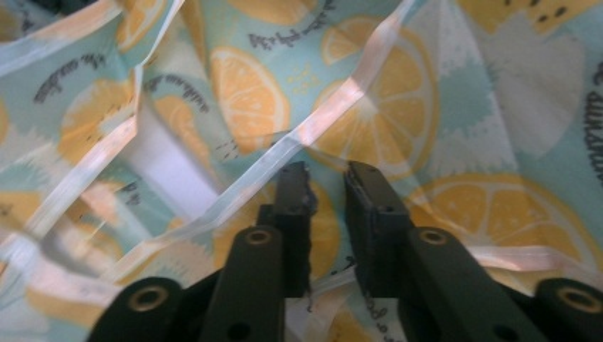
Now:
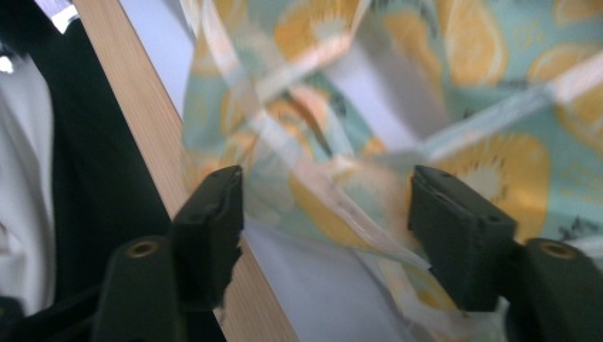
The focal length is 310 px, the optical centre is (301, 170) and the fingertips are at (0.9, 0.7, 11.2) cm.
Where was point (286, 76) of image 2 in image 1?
[76, 182]
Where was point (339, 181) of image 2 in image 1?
[141, 270]
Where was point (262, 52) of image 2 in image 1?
[44, 164]
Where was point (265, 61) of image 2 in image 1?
[49, 174]
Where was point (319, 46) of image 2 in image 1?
[105, 140]
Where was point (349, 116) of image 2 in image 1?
[143, 201]
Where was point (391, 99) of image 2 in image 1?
[198, 169]
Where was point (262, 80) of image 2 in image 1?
[47, 195]
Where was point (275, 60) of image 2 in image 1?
[60, 170]
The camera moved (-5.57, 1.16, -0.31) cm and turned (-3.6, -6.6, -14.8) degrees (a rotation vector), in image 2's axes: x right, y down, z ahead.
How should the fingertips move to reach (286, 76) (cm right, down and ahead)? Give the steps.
Same point in image 1: (76, 182)
Lens distortion: small
Corrected for the turn = (76, 182) rotated by (3.6, 6.6, 14.8) degrees = (132, 113)
Disparity in x = 132 - 286 = -154 px
Pixels from centre = 132 - 301 = -169 px
Depth = (focal length · move right - pixels from centre · move ahead) / disparity = (310 · (-5.57) - (-169) · (-0.31)) / (-154) = (-1726.7 - 52.39) / (-154) = -1779.09 / (-154) = 11.6 cm
Right of the camera = (x - centre x) · depth / focal length = (286 - 301) · 11.6 / 310 = -0.6 cm
Down from the camera = (y - centre y) · depth / focal length = (76 - 170) · 11.6 / 310 = -3.5 cm
Offset = (right, down, depth) - fingertips = (-0.6, -3.5, 11.6) - (0.9, 0.7, 11.2) = (-1.5, -4.2, 0.4) cm
Between the fingers? no
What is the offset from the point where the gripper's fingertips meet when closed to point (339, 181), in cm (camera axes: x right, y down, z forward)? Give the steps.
Same point in image 1: (141, 270)
Lens distortion: small
Corrected for the turn = (141, 270) rotated by (3.6, 6.6, 14.8) degrees = (169, 208)
Disparity in x = 169 - 339 = -170 px
Pixels from centre = 169 - 301 = -132 px
Depth = (focal length · move right - pixels from centre · move ahead) / disparity = (310 · (-5.57) - (-132) · (-0.31)) / (-170) = (-1726.7 - 40.92) / (-170) = -1767.62 / (-170) = 10.4 cm
Right of the camera = (x - centre x) · depth / focal length = (339 - 301) · 10.4 / 310 = 1.3 cm
Down from the camera = (y - centre y) · depth / focal length = (181 - 170) · 10.4 / 310 = 0.4 cm
Offset = (right, down, depth) - fingertips = (1.3, 0.4, 10.4) - (0.9, 0.7, 11.2) = (0.4, -0.3, -0.8) cm
Between the fingers? yes
